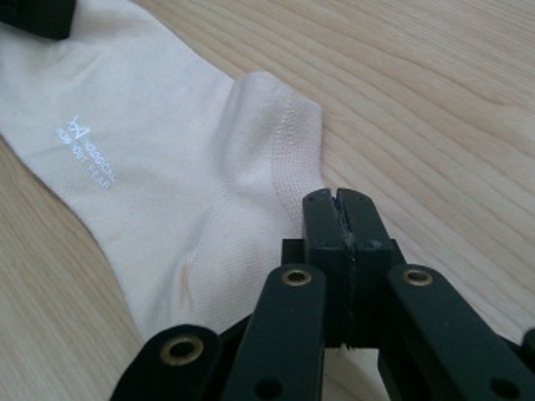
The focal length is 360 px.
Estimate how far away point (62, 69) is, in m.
0.16
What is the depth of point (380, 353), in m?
0.08
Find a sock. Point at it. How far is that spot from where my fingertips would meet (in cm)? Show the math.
Where the fingertips would meet: at (334, 221), depth ≈ 11.2 cm
Sock: at (171, 149), depth ≈ 13.9 cm
Ahead = object depth - fingertip depth = 13.9 - 11.2 = 2.7 cm
Right of the fingertips ≈ -6.0 cm
Down from the fingertips ≈ -2.6 cm
Straight-line distance = sqrt(ahead^2 + right^2 + down^2) = sqrt(2.7^2 + (-6.0)^2 + (-2.6)^2) = 7.1 cm
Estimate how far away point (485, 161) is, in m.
0.13
